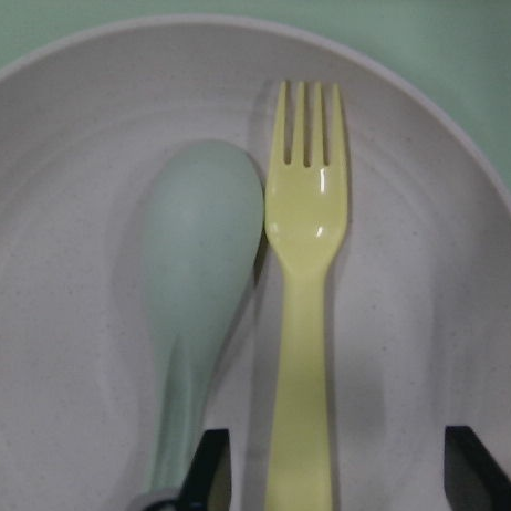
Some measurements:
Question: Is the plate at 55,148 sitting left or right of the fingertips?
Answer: Left.

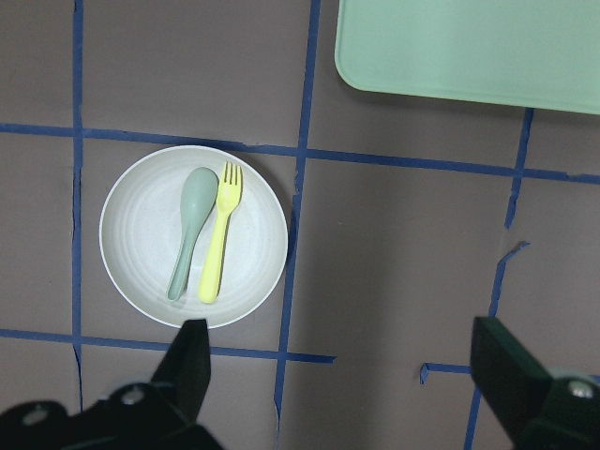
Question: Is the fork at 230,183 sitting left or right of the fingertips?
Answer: Left.

